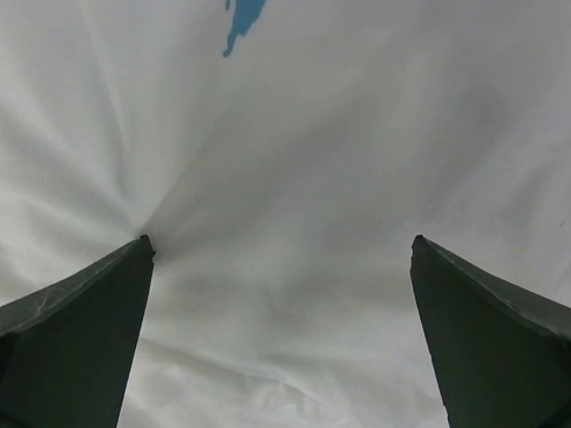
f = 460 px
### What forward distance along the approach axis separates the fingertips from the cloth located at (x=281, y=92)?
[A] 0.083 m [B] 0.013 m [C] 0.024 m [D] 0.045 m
[C] 0.024 m

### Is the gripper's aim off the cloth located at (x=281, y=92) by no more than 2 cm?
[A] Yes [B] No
[B] No

